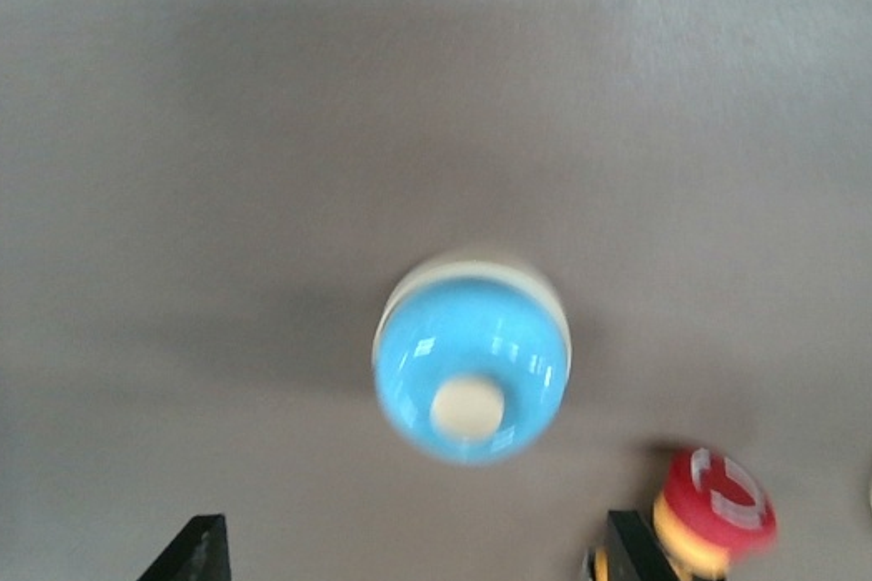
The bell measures 2.3 inches across.
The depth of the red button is 8.1 inches.
